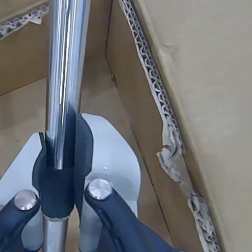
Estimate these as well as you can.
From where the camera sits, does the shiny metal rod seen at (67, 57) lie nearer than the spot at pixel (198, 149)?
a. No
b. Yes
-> b
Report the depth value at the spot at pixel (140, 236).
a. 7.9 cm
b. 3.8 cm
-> a
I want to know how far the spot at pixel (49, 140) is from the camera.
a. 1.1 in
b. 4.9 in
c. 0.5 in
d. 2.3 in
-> b
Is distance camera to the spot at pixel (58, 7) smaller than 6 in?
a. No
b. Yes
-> b
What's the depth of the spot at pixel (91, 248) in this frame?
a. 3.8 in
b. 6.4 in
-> a
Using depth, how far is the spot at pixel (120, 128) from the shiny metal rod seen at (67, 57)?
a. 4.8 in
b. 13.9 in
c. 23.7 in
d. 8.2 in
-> d
